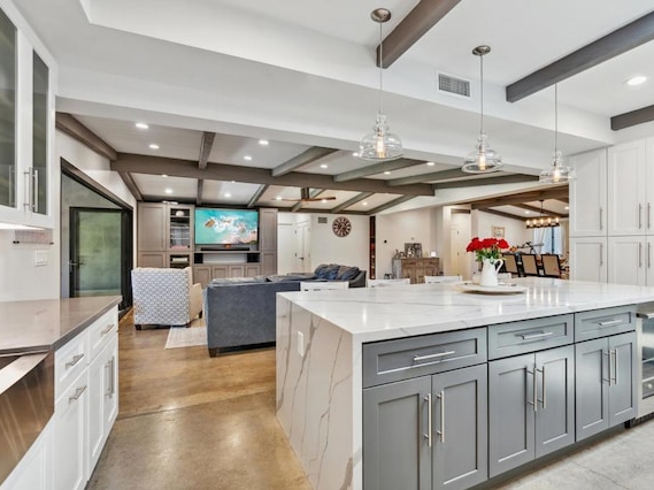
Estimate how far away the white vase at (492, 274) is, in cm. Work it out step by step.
Edge pixels: (491, 258), (491, 287)
True size ≈ 21.4 cm
Size in the image = 287 − 258 = 29 px
Focal length ≈ 360 px
Depth = focal length × true size ÷ size in the image = 360 × 21.4 ÷ 29 = 265.7 cm
